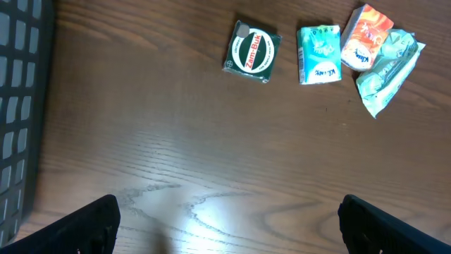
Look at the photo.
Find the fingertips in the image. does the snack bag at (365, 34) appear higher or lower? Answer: higher
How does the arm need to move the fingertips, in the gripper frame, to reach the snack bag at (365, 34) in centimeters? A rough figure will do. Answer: right by 19 cm, up by 5 cm, forward by 26 cm
